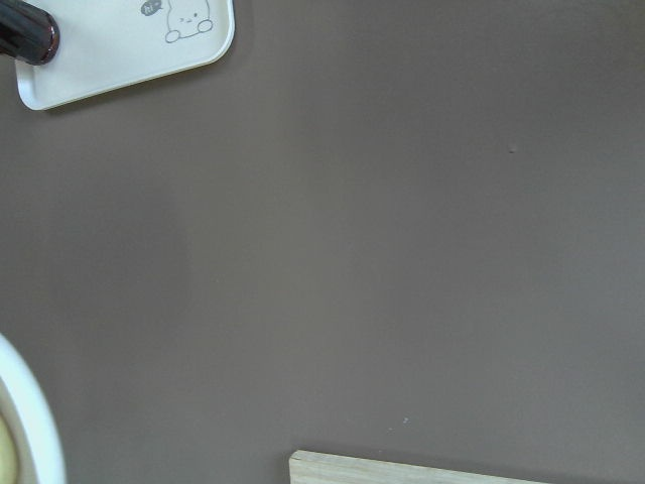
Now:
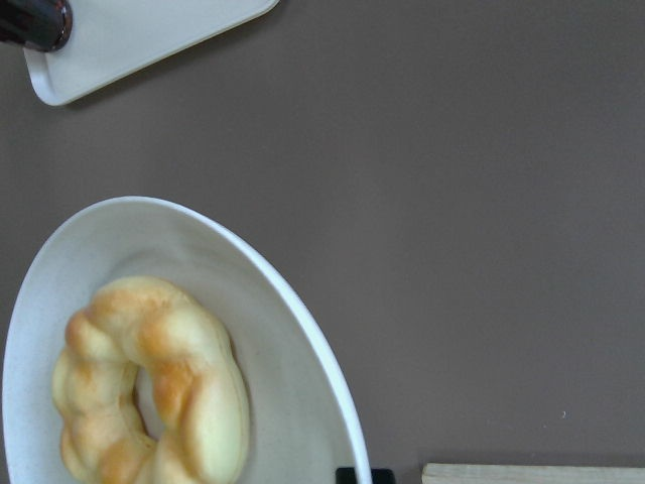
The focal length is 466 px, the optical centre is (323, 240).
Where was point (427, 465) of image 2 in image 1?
[296, 451]
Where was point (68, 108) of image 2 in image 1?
[46, 113]
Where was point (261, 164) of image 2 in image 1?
[196, 184]
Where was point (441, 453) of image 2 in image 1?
[310, 443]
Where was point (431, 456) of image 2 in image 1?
[301, 443]
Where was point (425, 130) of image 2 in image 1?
[324, 174]
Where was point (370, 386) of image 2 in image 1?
[261, 380]
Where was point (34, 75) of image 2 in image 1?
[21, 82]
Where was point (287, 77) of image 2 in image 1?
[224, 115]
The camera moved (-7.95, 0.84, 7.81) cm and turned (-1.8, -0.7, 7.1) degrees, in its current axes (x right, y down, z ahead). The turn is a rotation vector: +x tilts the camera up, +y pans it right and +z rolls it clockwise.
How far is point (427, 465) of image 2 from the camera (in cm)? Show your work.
In image 1: (296, 451)
Lens distortion: small
With the camera's turn undone = (296, 451) rotated by (1.8, 0.7, -7.1) degrees = (327, 435)
Disparity in x = 327 - 427 = -100 px
Pixels from centre = 327 - 323 = 4 px
Depth = (focal length · move right - pixels from centre · move ahead) / disparity = (466 · (-7.95) - 4 · 7.81) / (-100) = (-3704.7 - 31.24) / (-100) = -3735.94 / (-100) = 37.4 cm
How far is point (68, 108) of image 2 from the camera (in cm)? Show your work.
In image 1: (46, 113)
Lens distortion: small
With the camera's turn undone = (46, 113) rotated by (1.8, 0.7, -7.1) degrees = (37, 133)
Disparity in x = 37 - 68 = -31 px
Pixels from centre = 37 - 323 = -286 px
Depth = (focal length · move right - pixels from centre · move ahead) / disparity = (466 · (-7.95) - (-286) · 7.81) / (-31) = (-3704.7 - (-2233.66)) / (-31) = -1471.04 / (-31) = 47.5 cm
